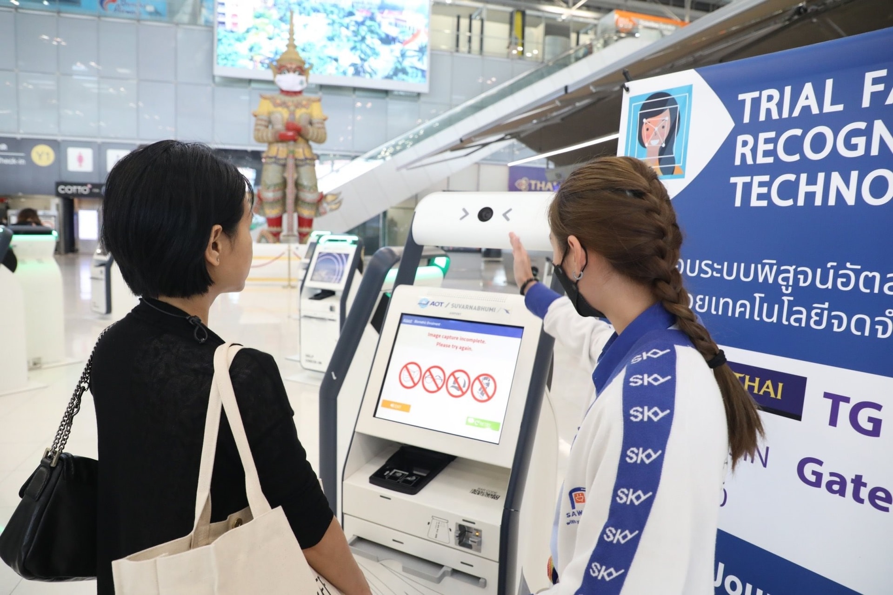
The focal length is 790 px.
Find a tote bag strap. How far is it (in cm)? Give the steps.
Position in the image: (211, 446)
Edge pixels: (203, 544), (229, 342)
Span in pixels = √((229 − 203)² + (544 − 342)²) = 204 px
Real span ≈ 31.6 cm
Distance from the camera = focal length × real span ÷ span in pixels = 790 × 31.6 ÷ 204 = 122.4 cm
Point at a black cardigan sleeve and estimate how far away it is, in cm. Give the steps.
Position in the image: (276, 447)
Edge pixels: (240, 351), (313, 545)
Span in pixels = √((313 − 240)² + (545 − 351)²) = 207 px
Real span ≈ 33.5 cm
Distance from the camera = focal length × real span ÷ span in pixels = 790 × 33.5 ÷ 207 = 127.9 cm
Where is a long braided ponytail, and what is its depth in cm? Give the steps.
Position in the image: (648, 259)
Edge pixels: (587, 165), (758, 438)
Span in pixels = √((758 − 587)² + (438 − 165)²) = 322 px
Real span ≈ 53.4 cm
Distance from the camera = focal length × real span ÷ span in pixels = 790 × 53.4 ÷ 322 = 131.0 cm
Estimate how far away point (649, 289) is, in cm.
133.0
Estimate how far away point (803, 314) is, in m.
1.916
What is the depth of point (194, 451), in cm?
125.8
